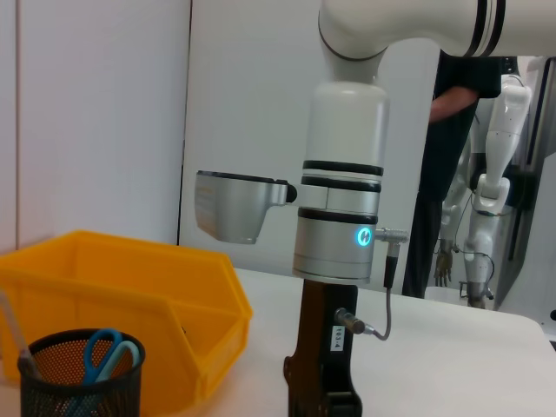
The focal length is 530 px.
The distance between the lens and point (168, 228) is 907 millimeters.
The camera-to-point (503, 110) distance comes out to 1907 millimeters.
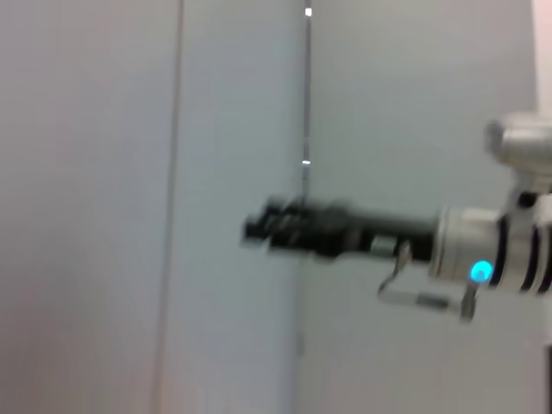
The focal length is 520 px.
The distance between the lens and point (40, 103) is 485 millimeters.
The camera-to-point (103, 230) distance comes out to 540 millimeters.
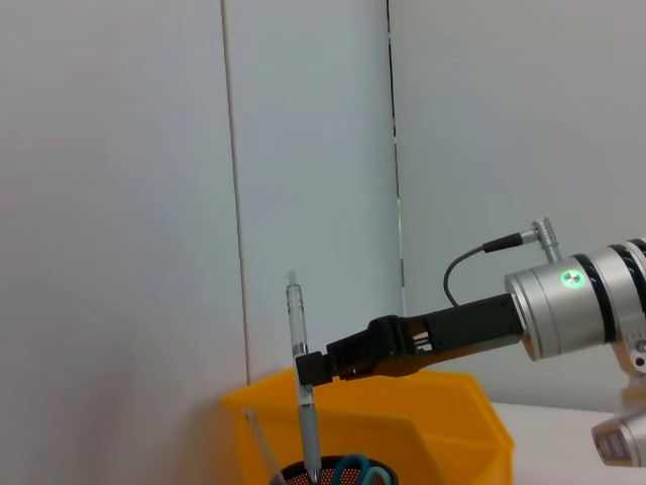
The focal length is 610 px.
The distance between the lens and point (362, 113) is 837 millimeters.
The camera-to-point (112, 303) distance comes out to 477 millimeters.
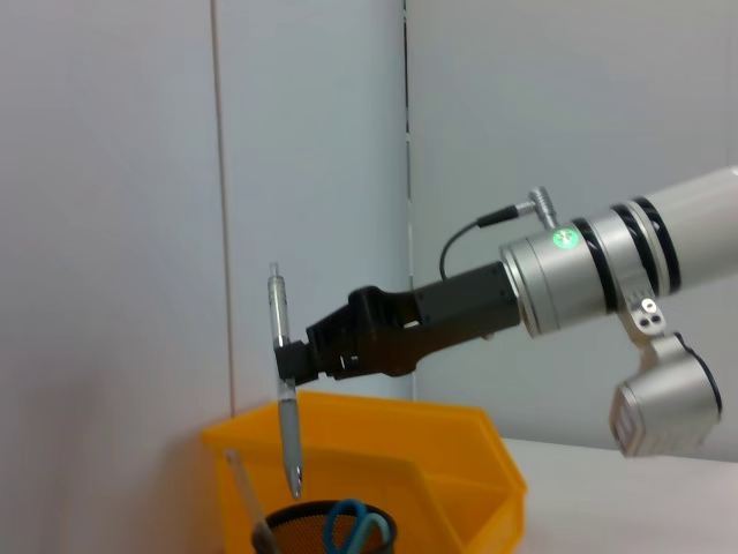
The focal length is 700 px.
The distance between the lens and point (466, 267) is 920 millimeters.
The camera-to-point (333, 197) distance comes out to 765 millimeters.
